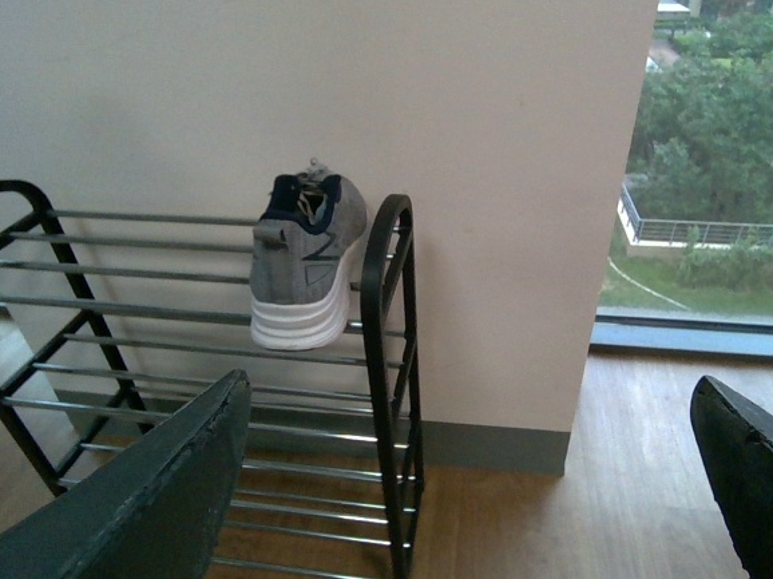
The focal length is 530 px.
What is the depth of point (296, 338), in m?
0.492
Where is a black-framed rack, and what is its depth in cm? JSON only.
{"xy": [131, 293], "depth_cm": 73.8}
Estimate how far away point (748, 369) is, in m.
1.148
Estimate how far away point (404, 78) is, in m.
0.537
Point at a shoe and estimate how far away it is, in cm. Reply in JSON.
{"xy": [308, 233], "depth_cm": 46.9}
